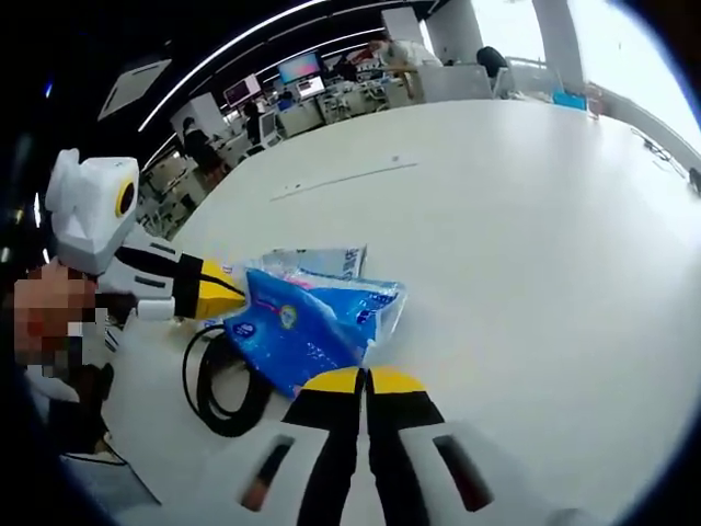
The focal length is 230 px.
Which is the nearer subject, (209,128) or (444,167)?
(444,167)

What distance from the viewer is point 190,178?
3103mm

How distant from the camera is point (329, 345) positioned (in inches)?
5.82

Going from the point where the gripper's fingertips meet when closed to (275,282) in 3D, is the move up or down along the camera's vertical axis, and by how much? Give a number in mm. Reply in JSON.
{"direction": "up", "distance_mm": 43}

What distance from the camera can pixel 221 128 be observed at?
3920 millimetres

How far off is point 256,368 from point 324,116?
158.20 inches

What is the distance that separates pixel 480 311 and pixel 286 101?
5.243m

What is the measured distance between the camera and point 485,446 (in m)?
0.045

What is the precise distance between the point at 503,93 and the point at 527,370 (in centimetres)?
169.9

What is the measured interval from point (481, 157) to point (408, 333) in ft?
1.103

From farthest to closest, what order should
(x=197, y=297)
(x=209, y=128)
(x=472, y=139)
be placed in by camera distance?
(x=209, y=128)
(x=472, y=139)
(x=197, y=297)

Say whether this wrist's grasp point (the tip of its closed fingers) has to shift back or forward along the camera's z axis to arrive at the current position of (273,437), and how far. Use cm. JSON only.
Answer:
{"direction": "back", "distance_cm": 7.8}

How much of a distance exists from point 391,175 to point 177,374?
17.24 inches

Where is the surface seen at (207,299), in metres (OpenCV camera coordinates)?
(-0.116, 0.025, 0.146)

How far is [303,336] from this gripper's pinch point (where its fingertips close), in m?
0.061

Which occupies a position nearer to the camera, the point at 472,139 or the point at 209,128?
the point at 472,139

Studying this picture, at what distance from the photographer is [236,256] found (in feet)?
1.103

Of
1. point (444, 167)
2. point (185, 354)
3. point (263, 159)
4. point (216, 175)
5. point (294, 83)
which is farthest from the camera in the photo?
point (216, 175)

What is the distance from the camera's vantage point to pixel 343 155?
1.627 ft

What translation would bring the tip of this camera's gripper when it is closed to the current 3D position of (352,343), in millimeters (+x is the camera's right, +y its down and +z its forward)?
(-17, -6, 14)

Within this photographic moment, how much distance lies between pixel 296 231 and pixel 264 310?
0.172 meters

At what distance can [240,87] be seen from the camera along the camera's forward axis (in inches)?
87.94

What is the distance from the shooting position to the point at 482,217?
23.8 cm

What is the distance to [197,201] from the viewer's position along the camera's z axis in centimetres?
343.9

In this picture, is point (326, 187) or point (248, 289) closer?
point (248, 289)

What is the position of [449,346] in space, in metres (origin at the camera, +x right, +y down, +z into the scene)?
(0.067, 0.061, 0.160)

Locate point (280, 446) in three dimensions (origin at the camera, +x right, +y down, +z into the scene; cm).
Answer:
(-2.3, 5.1, 4.8)
